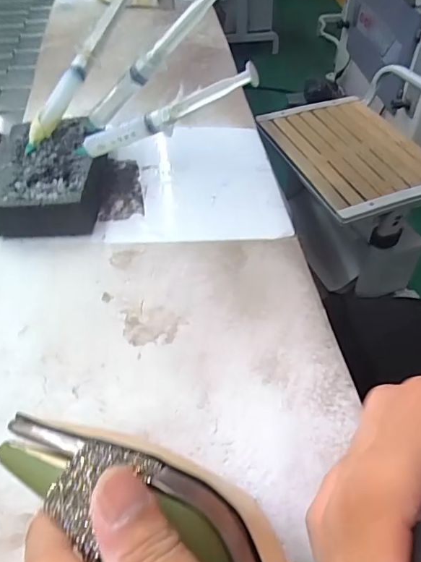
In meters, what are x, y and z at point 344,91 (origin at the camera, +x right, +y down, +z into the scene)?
(0.580, -0.818, 1.898)

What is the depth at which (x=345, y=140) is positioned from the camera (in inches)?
36.60

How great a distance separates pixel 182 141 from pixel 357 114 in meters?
0.727

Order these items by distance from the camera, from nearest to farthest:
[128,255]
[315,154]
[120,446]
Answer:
[120,446] → [128,255] → [315,154]

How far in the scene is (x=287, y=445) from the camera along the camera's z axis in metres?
0.253

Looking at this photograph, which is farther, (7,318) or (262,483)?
(7,318)

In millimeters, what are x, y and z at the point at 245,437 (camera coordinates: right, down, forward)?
(20, 92, 257)

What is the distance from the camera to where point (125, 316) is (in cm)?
31.5

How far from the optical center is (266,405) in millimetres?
269

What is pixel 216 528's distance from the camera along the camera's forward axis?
172 mm

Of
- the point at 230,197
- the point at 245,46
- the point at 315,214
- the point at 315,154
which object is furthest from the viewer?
the point at 245,46

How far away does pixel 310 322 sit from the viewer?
0.307 meters

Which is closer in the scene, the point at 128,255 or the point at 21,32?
the point at 128,255

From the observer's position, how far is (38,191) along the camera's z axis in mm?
361

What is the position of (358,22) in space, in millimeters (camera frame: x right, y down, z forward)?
(545, -950, 1612)

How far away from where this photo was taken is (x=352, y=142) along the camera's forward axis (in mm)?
926

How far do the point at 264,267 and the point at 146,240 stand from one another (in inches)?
3.87

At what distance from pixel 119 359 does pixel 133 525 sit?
0.155 m

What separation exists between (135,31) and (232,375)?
544 millimetres

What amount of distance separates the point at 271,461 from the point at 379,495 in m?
0.123

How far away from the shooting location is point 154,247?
0.356 meters

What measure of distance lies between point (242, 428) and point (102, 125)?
11.40 inches

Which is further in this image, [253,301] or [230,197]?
[230,197]
